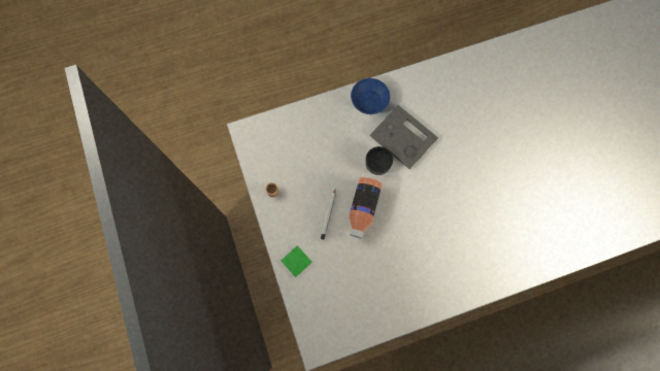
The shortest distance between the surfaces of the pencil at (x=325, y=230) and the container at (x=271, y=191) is 5 in.
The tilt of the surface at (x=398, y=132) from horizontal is 1 degree.
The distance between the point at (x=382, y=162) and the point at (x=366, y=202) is 5 in.
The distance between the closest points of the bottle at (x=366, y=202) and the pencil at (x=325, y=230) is 2 in.
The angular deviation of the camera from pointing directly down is 15 degrees.
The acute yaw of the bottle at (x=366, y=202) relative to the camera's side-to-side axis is 74 degrees.
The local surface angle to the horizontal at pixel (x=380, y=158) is 1 degree.
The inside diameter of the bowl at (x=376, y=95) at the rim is 4 in.
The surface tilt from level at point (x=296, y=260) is 0 degrees.
